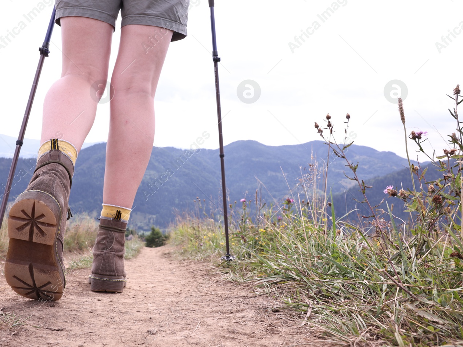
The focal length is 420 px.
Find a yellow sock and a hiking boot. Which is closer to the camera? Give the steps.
Yellow sock: pixel (58, 147), depth ≈ 97.1 cm
Hiking boot: pixel (40, 230), depth ≈ 87.4 cm
Depths: 87.4 < 97.1
Closer: hiking boot
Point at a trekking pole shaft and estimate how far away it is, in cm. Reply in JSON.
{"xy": [17, 152], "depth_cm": 114.5}
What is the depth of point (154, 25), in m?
1.108
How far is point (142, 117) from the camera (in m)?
1.118
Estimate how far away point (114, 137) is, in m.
1.121
